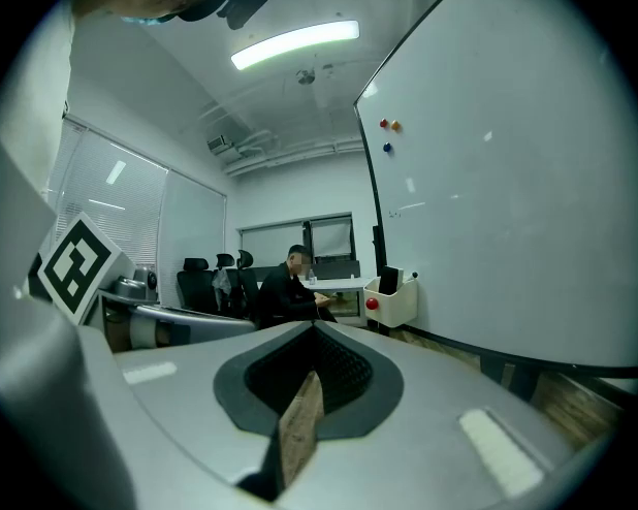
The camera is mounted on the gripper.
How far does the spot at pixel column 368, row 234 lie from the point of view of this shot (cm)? Around 229.0 cm
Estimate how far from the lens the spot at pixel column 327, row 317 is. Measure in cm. Around 140.8 cm
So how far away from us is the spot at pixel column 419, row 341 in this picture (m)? Around 1.564 m
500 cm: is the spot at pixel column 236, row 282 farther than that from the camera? Nope
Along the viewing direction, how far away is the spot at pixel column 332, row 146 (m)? Around 2.060 m
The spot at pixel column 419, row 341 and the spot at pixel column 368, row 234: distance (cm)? Around 158.8 cm
